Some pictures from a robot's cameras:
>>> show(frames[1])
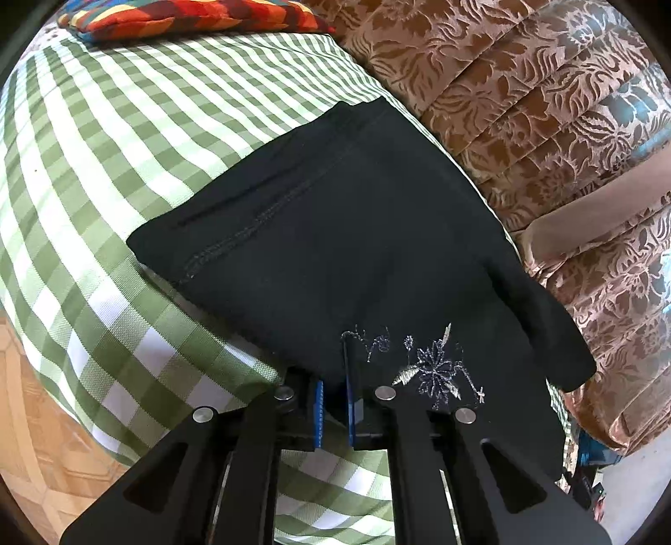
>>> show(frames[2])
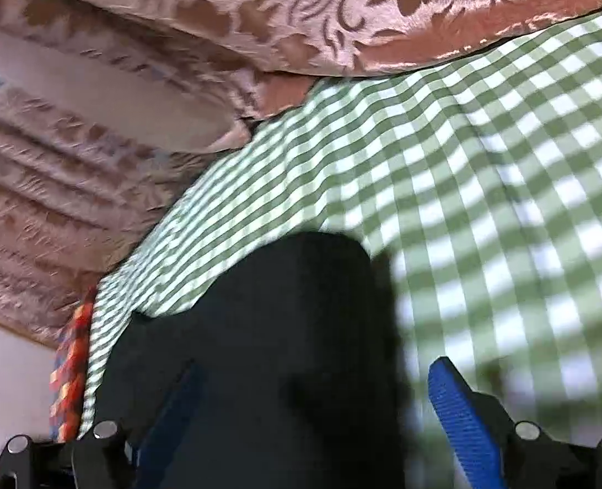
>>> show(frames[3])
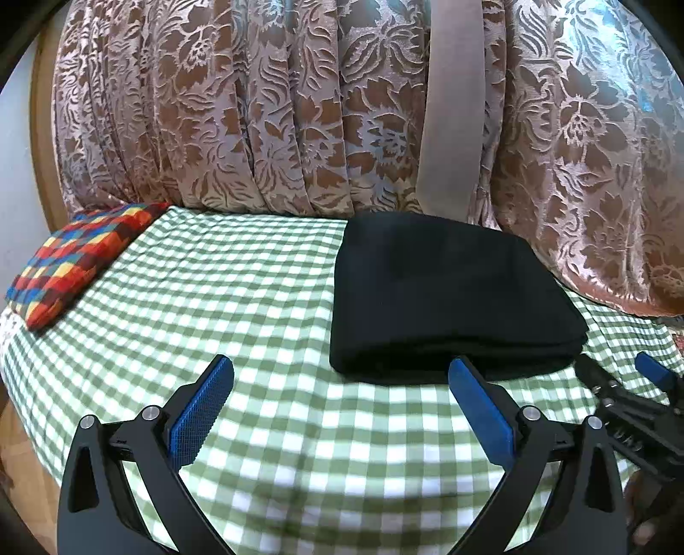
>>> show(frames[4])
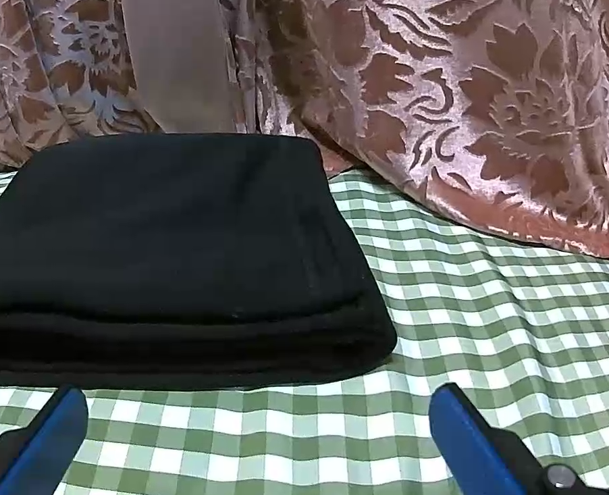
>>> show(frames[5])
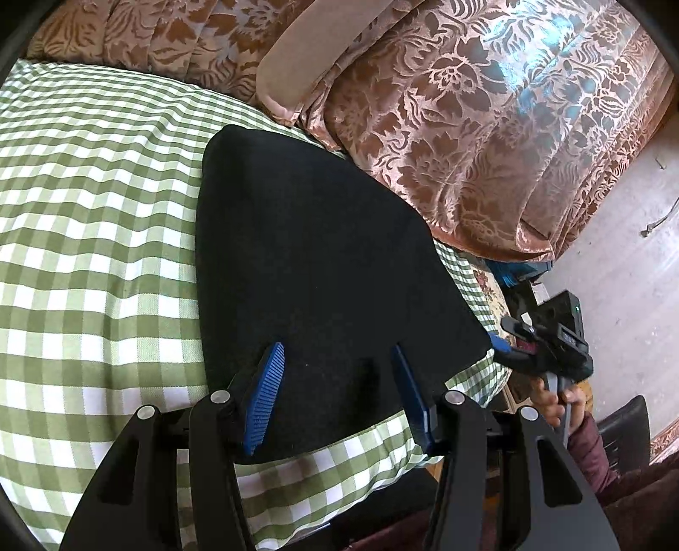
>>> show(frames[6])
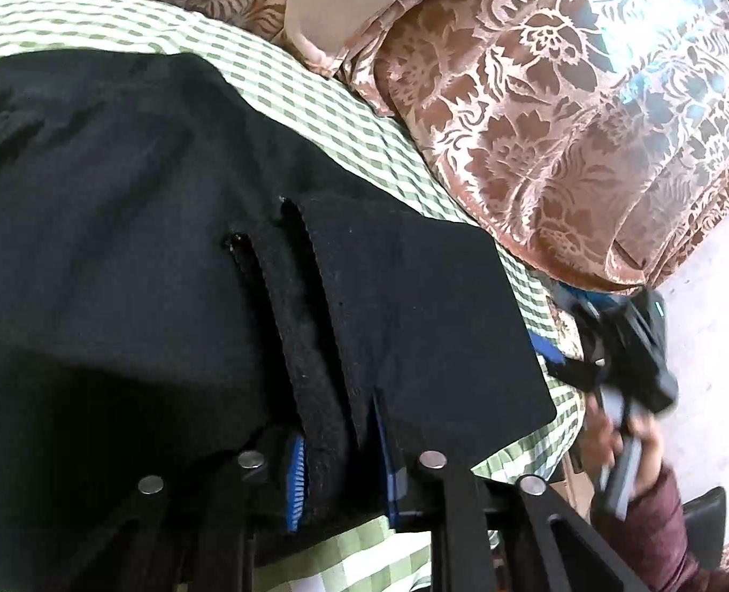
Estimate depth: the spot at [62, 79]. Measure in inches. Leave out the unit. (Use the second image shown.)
11.9
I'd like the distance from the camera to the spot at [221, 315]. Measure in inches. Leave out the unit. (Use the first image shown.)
4.1
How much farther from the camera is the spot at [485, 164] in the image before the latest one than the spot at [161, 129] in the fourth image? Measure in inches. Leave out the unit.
3.8
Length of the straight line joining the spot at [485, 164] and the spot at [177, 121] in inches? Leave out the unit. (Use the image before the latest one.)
24.7
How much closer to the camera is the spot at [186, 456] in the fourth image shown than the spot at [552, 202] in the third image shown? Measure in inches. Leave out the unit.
5.4
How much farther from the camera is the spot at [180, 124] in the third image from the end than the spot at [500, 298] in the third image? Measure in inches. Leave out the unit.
7.3
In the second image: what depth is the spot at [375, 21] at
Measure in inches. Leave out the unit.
10.1
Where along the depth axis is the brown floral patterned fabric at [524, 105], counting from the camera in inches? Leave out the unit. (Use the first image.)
11.0
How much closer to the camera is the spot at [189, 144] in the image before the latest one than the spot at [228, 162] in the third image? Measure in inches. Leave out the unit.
8.1
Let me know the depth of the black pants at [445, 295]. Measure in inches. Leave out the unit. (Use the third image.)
9.3
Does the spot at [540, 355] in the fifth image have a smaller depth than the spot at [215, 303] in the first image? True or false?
False
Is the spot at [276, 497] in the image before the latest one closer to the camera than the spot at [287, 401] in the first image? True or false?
False
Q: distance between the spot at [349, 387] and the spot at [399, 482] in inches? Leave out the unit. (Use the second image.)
2.0
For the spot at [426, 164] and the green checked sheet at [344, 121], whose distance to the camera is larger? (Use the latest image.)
spot at [426, 164]
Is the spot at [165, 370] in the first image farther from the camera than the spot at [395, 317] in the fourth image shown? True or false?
False
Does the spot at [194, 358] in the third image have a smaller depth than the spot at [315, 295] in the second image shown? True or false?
False
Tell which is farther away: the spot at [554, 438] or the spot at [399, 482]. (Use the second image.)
spot at [399, 482]
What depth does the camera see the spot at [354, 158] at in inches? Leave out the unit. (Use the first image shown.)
7.7
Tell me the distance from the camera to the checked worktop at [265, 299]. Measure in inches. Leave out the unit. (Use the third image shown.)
12.3
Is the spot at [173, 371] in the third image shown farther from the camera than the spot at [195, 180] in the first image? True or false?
True
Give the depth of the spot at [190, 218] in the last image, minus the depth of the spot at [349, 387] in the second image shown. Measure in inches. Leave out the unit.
-0.8
